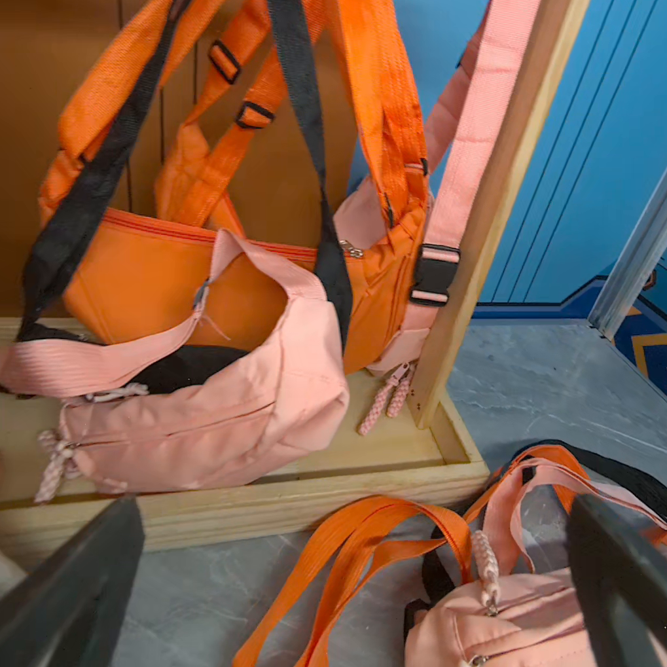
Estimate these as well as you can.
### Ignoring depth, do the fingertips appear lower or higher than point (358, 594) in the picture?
higher

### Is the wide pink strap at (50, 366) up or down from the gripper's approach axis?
down

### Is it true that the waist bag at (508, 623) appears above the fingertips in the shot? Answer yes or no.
no

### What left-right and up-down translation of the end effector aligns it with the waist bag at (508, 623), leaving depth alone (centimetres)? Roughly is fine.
10 cm right, then 23 cm down

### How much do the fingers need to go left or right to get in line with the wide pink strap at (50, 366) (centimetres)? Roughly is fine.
23 cm left

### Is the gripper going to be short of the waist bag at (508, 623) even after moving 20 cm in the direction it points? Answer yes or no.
no

